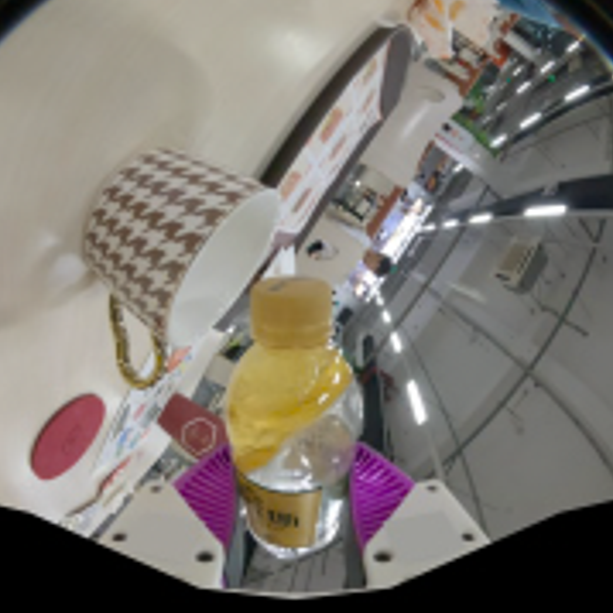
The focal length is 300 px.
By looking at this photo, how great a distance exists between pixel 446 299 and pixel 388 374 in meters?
2.240

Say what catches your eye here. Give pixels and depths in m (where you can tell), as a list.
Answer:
- houndstooth-patterned cup (166, 241): 0.088 m
- small clear bottle (292, 426)

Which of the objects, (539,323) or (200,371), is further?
(539,323)

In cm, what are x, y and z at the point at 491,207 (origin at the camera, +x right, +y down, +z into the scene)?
(374.0, -207.1, 495.0)

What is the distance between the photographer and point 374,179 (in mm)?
3478

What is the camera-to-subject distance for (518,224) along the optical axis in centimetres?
408.3

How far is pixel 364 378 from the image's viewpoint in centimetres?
679.4

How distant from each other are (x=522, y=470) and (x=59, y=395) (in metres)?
3.703

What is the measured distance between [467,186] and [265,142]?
8122 millimetres

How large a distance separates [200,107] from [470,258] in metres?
6.583

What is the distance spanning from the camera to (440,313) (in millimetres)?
5860

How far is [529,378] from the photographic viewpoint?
2.890 m

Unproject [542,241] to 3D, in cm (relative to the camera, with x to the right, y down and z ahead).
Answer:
(335.5, -99.5, 313.6)

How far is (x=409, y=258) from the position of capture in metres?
7.757

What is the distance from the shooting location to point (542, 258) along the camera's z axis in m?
3.205

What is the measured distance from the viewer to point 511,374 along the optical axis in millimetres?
3251

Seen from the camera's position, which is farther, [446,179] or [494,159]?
[446,179]

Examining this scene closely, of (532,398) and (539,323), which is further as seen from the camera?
(539,323)
